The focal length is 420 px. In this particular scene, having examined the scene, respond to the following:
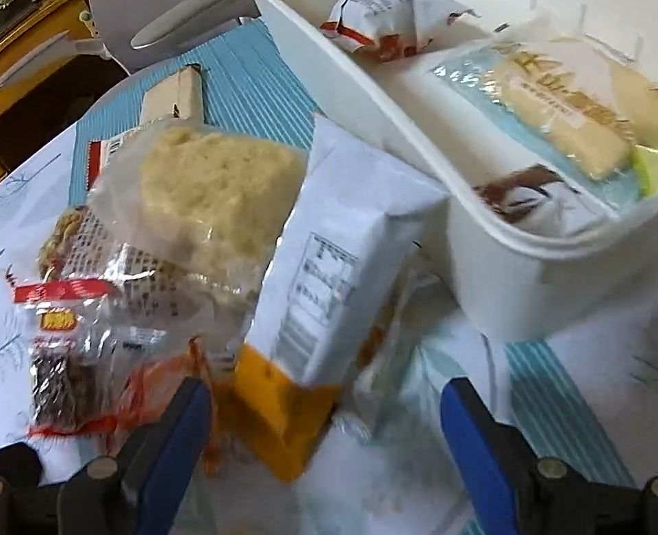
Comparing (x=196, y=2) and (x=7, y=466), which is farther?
(x=196, y=2)

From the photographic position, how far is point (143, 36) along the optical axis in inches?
15.82

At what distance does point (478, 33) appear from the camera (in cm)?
28.9

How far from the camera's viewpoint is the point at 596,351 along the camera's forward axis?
150 mm

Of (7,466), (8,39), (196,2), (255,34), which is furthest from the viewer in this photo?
(8,39)

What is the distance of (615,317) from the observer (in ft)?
0.506

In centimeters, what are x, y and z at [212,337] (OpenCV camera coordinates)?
(-5.5, 3.3, 19.2)

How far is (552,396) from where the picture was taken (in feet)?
0.479

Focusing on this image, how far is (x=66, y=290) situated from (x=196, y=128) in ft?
0.348

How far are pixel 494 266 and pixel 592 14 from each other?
285mm

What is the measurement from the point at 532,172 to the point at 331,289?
0.128 metres

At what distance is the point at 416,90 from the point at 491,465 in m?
0.243

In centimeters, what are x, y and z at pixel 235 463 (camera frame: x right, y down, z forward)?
(-4.0, 8.4, 16.3)

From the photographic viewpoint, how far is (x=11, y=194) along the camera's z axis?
352 mm

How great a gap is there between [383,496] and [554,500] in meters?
0.094

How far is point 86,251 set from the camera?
18.9 centimetres

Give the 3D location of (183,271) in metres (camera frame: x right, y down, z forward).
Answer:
(-0.066, 0.002, 0.184)

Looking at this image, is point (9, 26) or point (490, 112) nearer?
point (490, 112)

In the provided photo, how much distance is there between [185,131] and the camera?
7.36 inches

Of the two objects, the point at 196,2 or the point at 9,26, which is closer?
the point at 196,2

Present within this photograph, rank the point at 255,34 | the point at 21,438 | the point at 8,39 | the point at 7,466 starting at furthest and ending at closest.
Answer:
the point at 8,39 → the point at 255,34 → the point at 21,438 → the point at 7,466

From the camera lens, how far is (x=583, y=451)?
0.131m

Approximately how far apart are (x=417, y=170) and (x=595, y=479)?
0.135 metres
